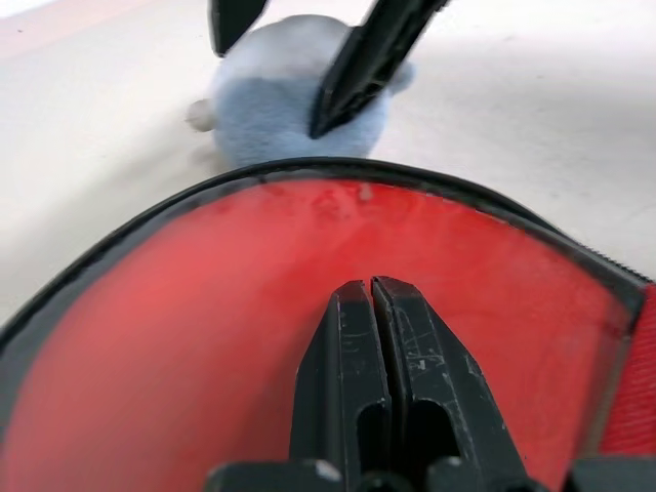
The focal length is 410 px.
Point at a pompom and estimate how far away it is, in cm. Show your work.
Position in the image: (272, 114)
Endpoints: (225, 57), (372, 148)
Size in pixels = sqrt((372 - 225)**2 + (148 - 57)**2) = 173 px
Actual size ~ 7.4 cm
Distance = focal length * actual size / size in pixels = 410 * 7.4 / 173 = 17.5 cm
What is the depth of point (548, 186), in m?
0.19
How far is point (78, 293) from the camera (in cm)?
13.2
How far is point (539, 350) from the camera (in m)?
0.11
